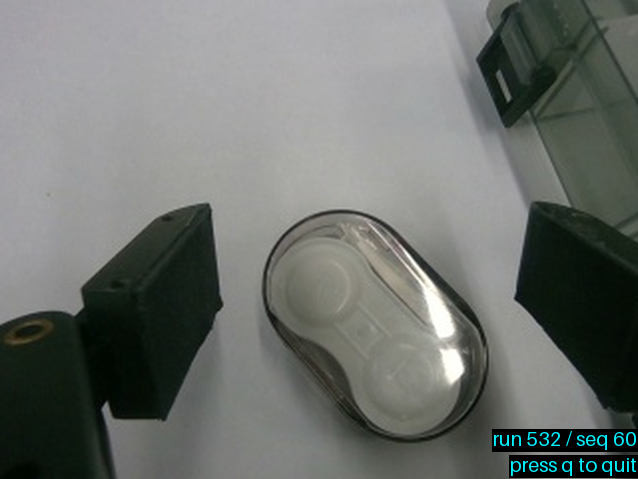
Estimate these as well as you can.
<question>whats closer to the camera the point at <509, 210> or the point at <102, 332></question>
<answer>The point at <102, 332>.</answer>
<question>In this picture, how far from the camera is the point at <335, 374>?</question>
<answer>Approx. 10.6 cm.</answer>
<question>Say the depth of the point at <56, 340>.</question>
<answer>Approx. 6.5 cm.</answer>
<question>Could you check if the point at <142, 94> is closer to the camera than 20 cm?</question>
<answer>Yes.</answer>
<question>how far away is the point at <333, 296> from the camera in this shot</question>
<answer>Approx. 11.2 cm.</answer>
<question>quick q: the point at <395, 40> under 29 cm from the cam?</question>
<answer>Yes.</answer>
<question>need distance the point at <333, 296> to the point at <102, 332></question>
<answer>Approx. 5.7 cm.</answer>
